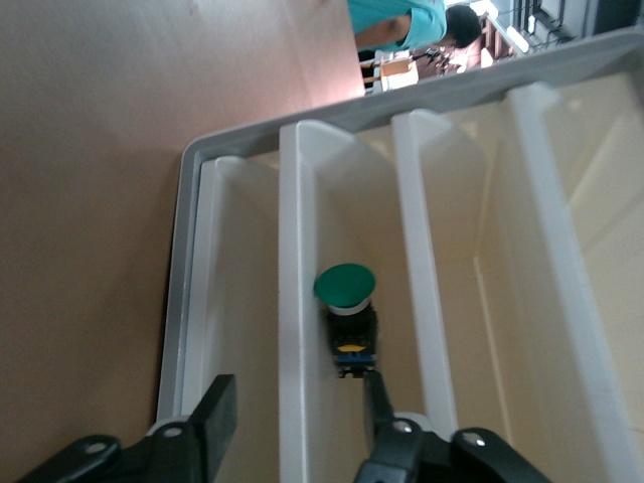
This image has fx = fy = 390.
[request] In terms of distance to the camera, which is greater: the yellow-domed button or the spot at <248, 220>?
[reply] no yellow-domed button visible
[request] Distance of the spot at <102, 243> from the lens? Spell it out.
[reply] one hundred ninety-seven millimetres
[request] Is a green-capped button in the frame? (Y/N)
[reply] Y
